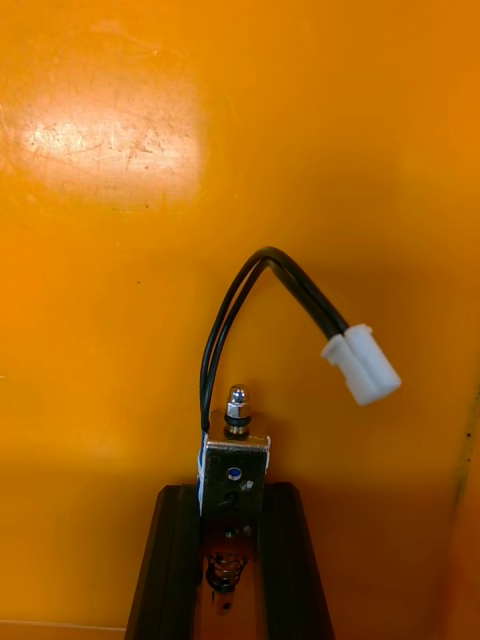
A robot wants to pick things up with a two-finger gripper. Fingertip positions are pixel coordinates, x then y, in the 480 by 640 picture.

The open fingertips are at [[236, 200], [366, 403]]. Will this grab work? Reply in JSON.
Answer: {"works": true}

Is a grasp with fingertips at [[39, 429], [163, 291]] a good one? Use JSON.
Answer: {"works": false, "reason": "misses"}

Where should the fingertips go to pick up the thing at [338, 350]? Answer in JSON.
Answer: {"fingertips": [[237, 336], [377, 262]]}

